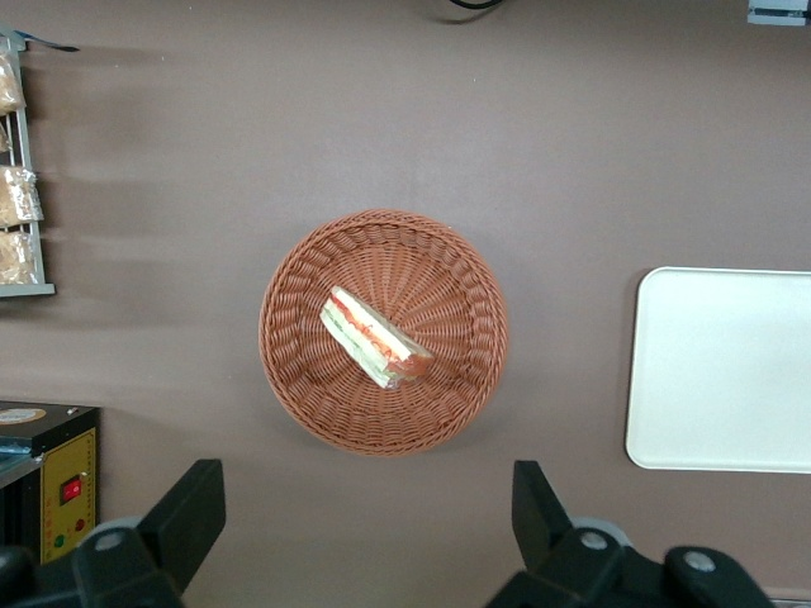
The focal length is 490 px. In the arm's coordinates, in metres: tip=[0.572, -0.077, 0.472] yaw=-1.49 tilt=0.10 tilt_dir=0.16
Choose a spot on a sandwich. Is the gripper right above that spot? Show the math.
Sandwich: pixel (375, 340)
Going straight down, the gripper lands at: (398, 337)
Gap right in the image ≈ -0.025 m
Gap up in the image ≈ -0.002 m
Image right, in the arm's axes = (cos(yaw), sin(yaw)) = (cos(-1.49), sin(-1.49)) = (0.081, -0.997)
Image up, in the arm's axes = (-sin(yaw), cos(yaw)) = (0.997, 0.081)
Move = gap right × image right + gap up × image up = -0.025 × (0.081, -0.997) + (-0.002) × (0.997, 0.081) = (-0.004, 0.025) m
Goal = tip + move = (0.572, -0.077) + (-0.004, 0.025) = (0.568, -0.052) m
Length of the move = √((-0.004)² + 0.025²) = 0.025 m
Lined up (within 0.02 m)? 0.025 ≥ 0.02, so no
